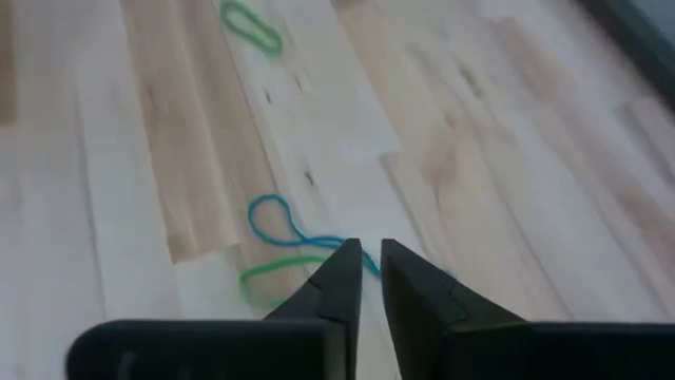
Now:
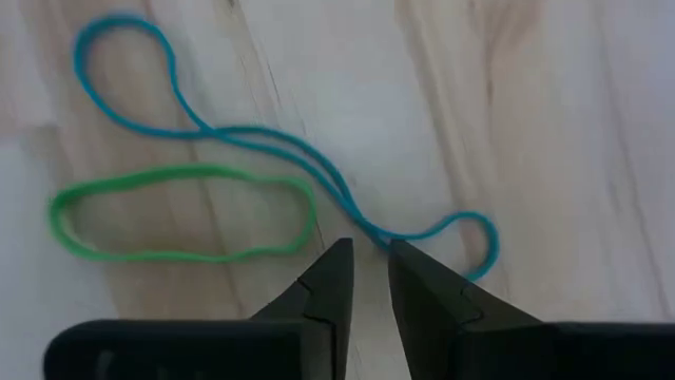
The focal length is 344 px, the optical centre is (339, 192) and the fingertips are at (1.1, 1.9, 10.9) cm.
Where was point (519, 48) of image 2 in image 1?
[451, 188]
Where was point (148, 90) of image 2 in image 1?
[278, 224]
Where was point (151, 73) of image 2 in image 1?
[280, 217]
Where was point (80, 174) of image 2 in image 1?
[249, 265]
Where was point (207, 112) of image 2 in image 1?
[305, 232]
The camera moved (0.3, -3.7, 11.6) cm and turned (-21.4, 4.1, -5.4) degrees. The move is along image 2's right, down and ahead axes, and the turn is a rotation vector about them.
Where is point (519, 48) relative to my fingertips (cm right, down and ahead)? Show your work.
Same point in image 1: (451, 188)
Lens distortion: small
Corrected for the turn = (451, 188) rotated by (21.4, -4.1, 5.4) degrees = (437, 65)
Disparity in x = 437 - 519 = -82 px
Pixels from centre = 437 - 339 = 98 px
Depth = (focal length · move right - pixels from centre · move ahead) / disparity = (344 · 0.3 - 98 · 11.6) / (-82) = (103.2 - 1136.8) / (-82) = -1033.6 / (-82) = 12.6 cm
Right of the camera = (x - centre x) · depth / focal length = (519 - 339) · 12.6 / 344 = 6.6 cm
Down from the camera = (y - centre y) · depth / focal length = (48 - 192) · 12.6 / 344 = -5.3 cm
From the fingertips = (right, down, depth) - fingertips = (6.6, -5.3, 12.6) - (1.1, 1.9, 10.9) = (5.5, -7.2, 1.7) cm
Between the fingers? no
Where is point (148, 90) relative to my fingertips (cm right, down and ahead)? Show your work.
Same point in image 1: (278, 224)
Lens distortion: small
Corrected for the turn = (278, 224) rotated by (21.4, -4.1, 5.4) degrees = (252, 85)
Disparity in x = 252 - 148 = 104 px
Pixels from centre = 252 - 339 = -87 px
Depth = (focal length · move right - pixels from centre · move ahead) / disparity = (344 · 0.3 - (-87) · 11.6) / 104 = (103.2 - (-1009.2)) / 104 = 1112.4 / 104 = 10.7 cm
Right of the camera = (x - centre x) · depth / focal length = (148 - 339) · 10.7 / 344 = -5.9 cm
Down from the camera = (y - centre y) · depth / focal length = (90 - 192) · 10.7 / 344 = -3.2 cm
From the fingertips = (right, down, depth) - fingertips = (-5.9, -3.2, 10.7) - (1.1, 1.9, 10.9) = (-7.0, -5.1, -0.2) cm
Between the fingers? no
